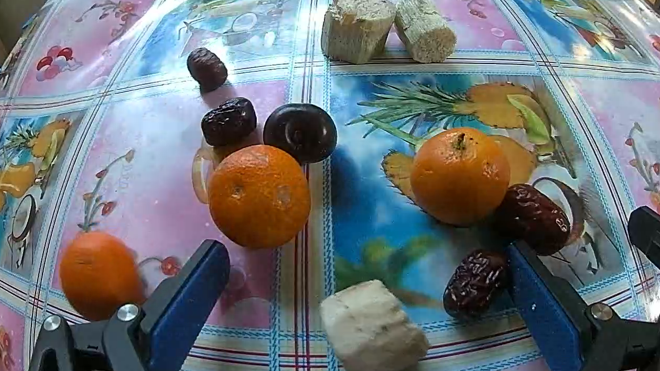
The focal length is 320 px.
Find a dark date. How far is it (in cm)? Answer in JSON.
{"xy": [527, 215], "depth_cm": 10.6}
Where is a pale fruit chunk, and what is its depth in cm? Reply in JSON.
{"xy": [372, 337], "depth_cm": 7.3}
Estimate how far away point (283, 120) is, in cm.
12.1
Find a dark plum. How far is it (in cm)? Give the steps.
Location: (300, 129)
Edge pixels: (271, 113), (334, 148)
Size in the image = sqrt((334 - 271)^2 + (148 - 113)^2) = 72 px
Physical size ≈ 2.8 cm
Depth = focal length * physical size / size in the image = 320 * 2.8 / 72 = 12.4 cm
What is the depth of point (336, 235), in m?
0.12
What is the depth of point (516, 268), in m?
0.10
